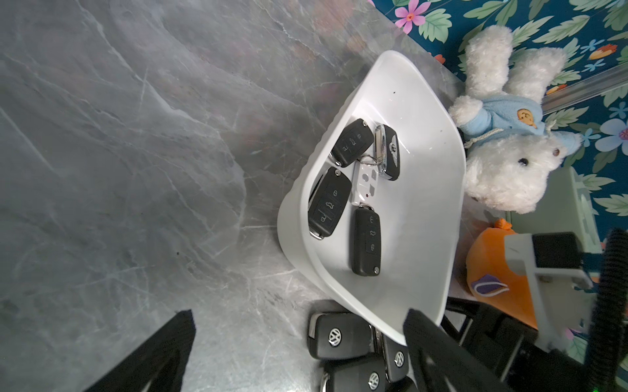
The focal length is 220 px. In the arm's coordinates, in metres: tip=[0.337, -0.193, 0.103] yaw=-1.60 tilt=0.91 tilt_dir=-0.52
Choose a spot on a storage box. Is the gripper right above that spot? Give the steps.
Storage box: at (423, 169)
Spot straight below the gripper: (243, 299)
Error right in the image ≈ 0.220 m
Error up in the image ≈ 0.137 m
Image right, in the arm's axes = (cos(yaw), sin(yaw)) = (cos(-1.60), sin(-1.60)) = (-0.029, -1.000)
Image up, in the arm's axes = (-sin(yaw), cos(yaw)) = (1.000, -0.029)
Move = error right * image right + error up * image up = 0.220 * (-0.029, -1.000) + 0.137 * (1.000, -0.029) = (0.131, -0.224) m
New position = tip + move = (0.337, -0.193) + (0.131, -0.224) = (0.468, -0.417) m
Distance to move = sqrt(0.131^2 + (-0.224)^2) = 0.259 m
Lined up (within 0.02 m)? 0.259 >= 0.02, so no
